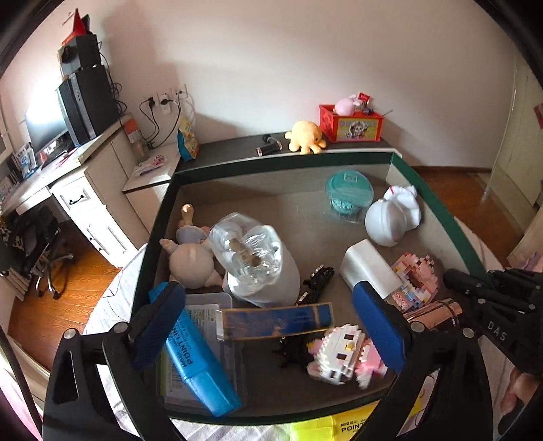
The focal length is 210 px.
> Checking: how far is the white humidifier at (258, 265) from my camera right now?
It's 12.0 cm away.
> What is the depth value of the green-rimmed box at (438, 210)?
Looks like 15.7 cm.
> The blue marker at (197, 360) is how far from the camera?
9.5 cm or so.
